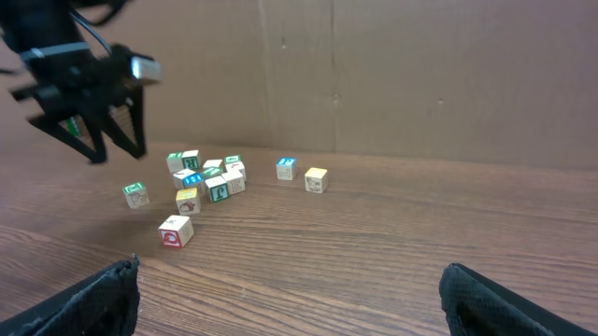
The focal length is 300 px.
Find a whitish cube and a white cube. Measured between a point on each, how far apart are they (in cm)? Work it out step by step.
Whitish cube: at (188, 195), depth ≈ 46.5 cm
White cube: at (135, 191), depth ≈ 49.3 cm
Gap across the image ≈ 9.6 cm
Depth gap = 49.3 - 46.5 = 2.8 cm
Straight-line distance = √(gap across the image² + depth gap²) = √(9.6² + 2.8²) = 10.0 cm
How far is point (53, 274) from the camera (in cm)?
37.2
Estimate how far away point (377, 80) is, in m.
0.56
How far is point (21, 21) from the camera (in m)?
0.26
